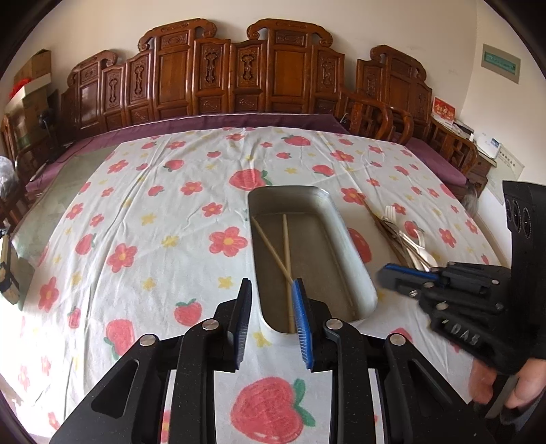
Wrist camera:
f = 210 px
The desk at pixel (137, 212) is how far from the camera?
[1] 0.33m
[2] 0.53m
1

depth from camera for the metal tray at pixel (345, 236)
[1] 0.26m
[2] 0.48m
1

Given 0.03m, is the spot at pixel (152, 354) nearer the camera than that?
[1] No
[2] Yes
1

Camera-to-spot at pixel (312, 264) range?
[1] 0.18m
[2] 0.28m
2

